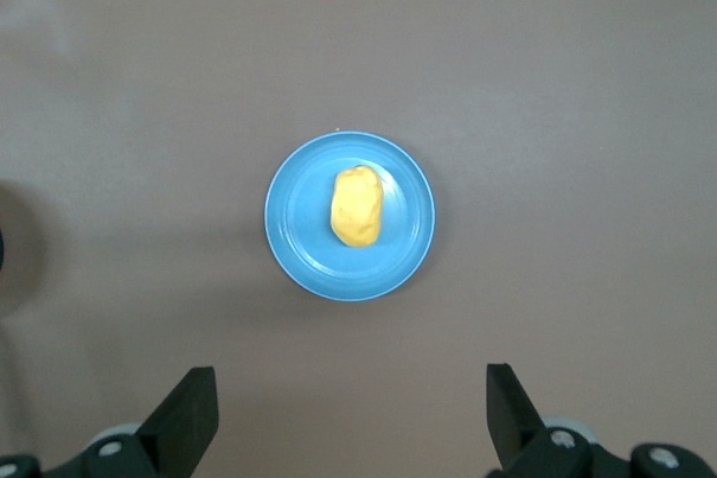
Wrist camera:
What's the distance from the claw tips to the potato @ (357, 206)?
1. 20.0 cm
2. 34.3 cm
2
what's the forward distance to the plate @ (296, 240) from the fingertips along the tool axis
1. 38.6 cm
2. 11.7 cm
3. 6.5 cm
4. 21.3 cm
1
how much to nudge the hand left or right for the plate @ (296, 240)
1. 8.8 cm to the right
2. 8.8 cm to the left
2
